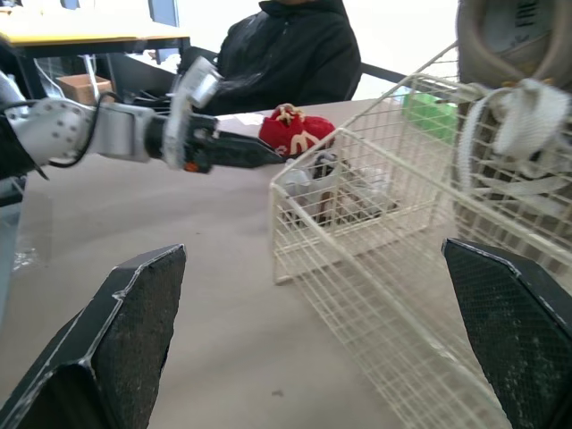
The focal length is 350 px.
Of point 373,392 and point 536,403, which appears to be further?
point 373,392

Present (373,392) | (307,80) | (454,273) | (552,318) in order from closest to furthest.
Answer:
(552,318) → (454,273) → (373,392) → (307,80)

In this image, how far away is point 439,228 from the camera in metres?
0.393

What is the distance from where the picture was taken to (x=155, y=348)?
0.078 m

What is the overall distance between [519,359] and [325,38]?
2.887ft

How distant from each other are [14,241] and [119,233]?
0.103 metres

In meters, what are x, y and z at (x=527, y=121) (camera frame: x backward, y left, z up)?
(-0.188, -0.131, 0.052)

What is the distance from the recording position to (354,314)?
294 mm

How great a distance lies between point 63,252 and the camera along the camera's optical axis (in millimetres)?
347

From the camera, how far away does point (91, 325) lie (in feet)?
0.201

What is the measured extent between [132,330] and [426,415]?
0.733 feet

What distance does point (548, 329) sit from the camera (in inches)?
2.43

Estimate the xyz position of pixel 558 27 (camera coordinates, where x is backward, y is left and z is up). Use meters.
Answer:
(-0.190, -0.149, 0.103)

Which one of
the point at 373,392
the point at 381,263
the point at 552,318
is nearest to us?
the point at 552,318

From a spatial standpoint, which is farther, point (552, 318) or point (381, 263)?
point (381, 263)

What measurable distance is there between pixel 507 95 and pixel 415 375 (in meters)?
0.193

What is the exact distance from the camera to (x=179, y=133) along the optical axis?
0.353 m

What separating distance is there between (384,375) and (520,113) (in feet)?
0.618

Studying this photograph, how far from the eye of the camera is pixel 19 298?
0.985 feet

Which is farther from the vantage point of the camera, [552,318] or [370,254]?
[370,254]

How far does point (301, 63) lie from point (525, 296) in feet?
2.801

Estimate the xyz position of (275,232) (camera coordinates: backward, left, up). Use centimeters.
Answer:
(-29.8, 0.9, -1.4)

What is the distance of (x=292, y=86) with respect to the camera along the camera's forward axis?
851 mm
